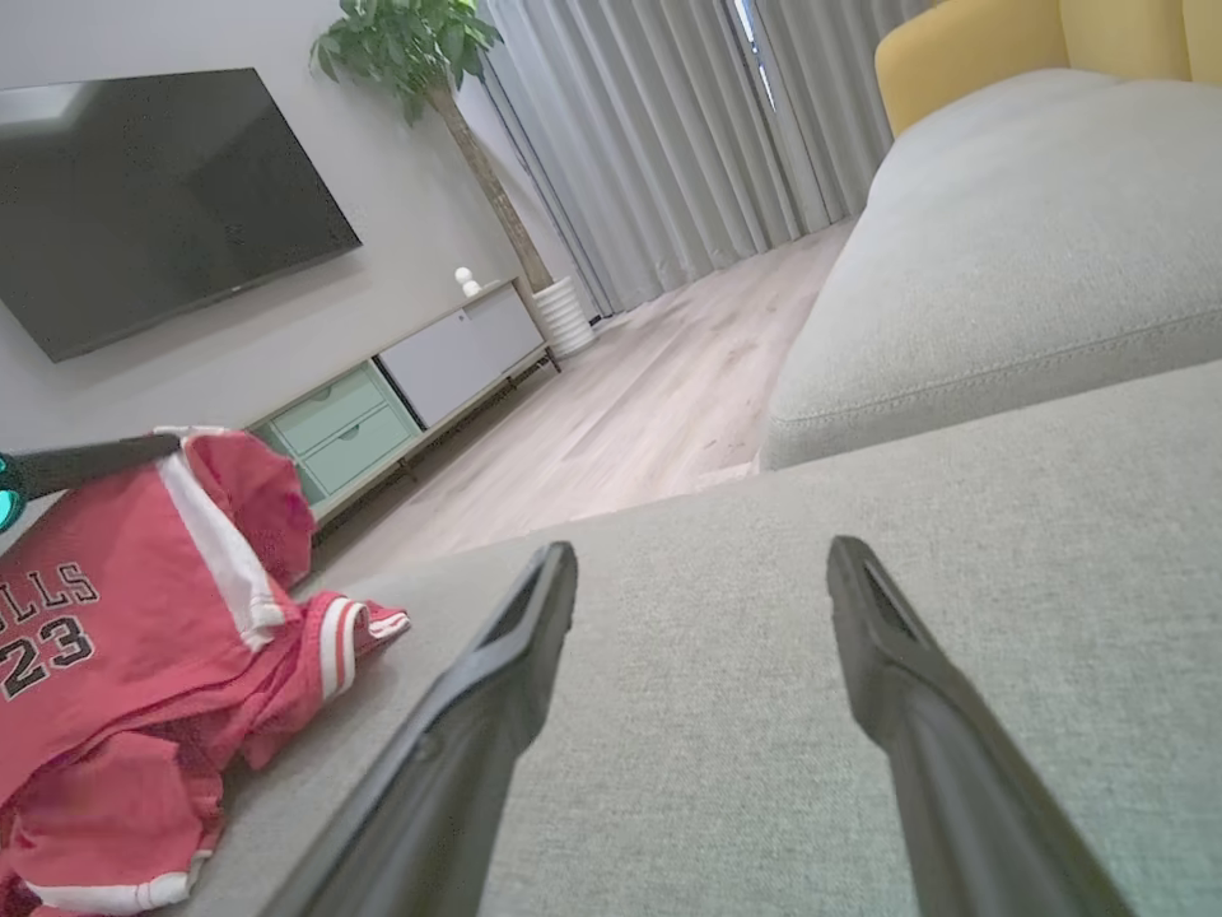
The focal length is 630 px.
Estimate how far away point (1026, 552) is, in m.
0.20
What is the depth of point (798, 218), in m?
3.37
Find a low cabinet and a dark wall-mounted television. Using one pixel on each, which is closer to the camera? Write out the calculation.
Low cabinet: at (425, 382), depth: about 236.6 cm
Dark wall-mounted television: at (120, 191), depth: about 186.5 cm
Comparison: 186.5 < 236.6
Closer: dark wall-mounted television
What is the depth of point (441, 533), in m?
1.81
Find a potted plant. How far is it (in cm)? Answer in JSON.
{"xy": [413, 37], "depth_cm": 267.1}
